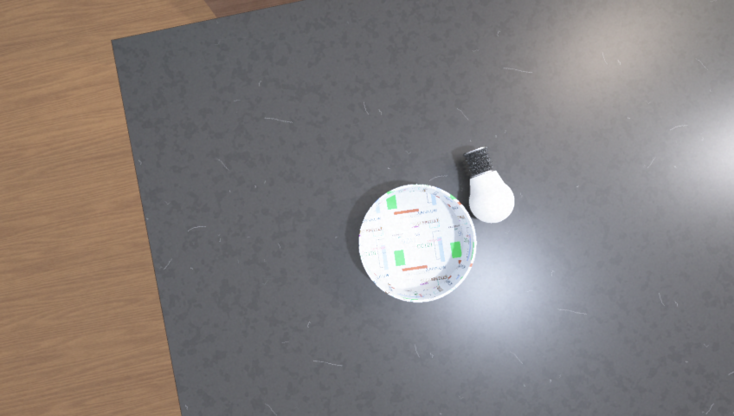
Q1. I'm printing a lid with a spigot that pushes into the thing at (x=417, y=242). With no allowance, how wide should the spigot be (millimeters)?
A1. ~107 mm.

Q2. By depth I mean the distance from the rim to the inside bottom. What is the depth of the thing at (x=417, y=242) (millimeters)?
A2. ~35 mm.

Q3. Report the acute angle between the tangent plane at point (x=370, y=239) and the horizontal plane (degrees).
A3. ~0 deg.

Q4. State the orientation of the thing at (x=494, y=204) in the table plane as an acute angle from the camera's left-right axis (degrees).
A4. ~73 deg.

